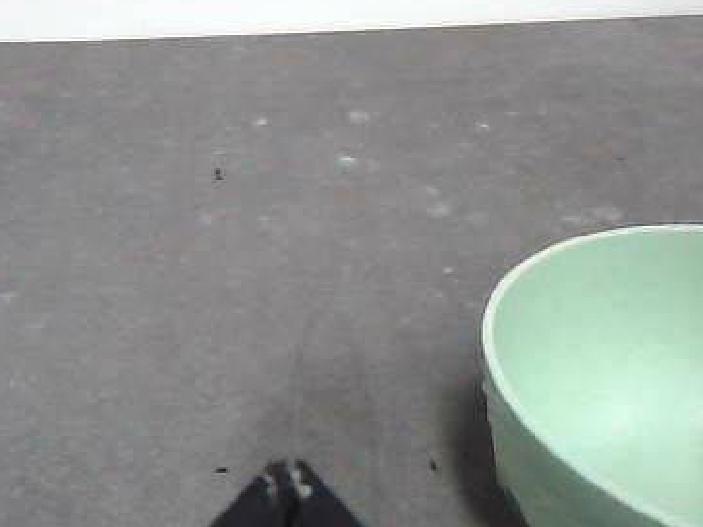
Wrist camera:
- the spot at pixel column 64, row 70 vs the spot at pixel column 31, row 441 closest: spot at pixel column 31, row 441
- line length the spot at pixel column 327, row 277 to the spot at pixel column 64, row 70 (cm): 38
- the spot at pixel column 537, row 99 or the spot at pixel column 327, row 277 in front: spot at pixel column 327, row 277
